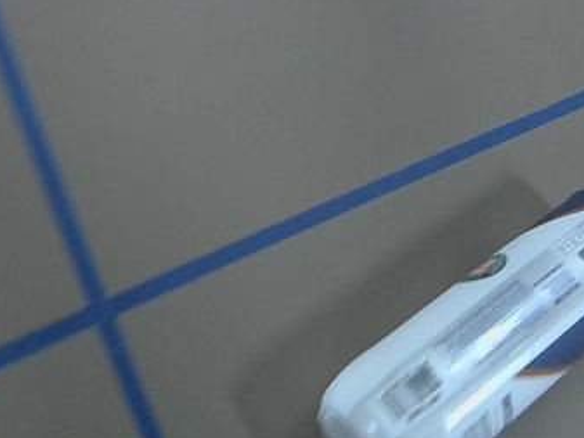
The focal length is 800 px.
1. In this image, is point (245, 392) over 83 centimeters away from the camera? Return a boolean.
False
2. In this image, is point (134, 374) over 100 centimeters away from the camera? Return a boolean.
False
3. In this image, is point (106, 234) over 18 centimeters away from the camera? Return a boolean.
True
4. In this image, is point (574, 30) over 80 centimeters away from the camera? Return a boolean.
False
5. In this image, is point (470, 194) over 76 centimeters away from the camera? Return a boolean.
False
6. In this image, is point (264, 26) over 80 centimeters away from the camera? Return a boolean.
False
